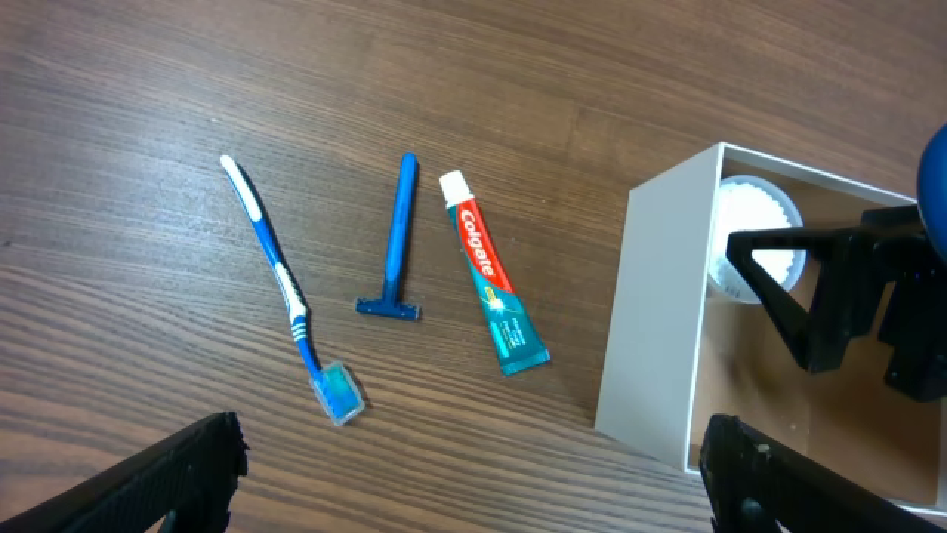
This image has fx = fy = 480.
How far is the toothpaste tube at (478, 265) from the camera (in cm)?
32.8
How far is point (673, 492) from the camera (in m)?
0.351
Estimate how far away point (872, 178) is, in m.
0.422
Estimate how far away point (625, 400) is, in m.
0.313
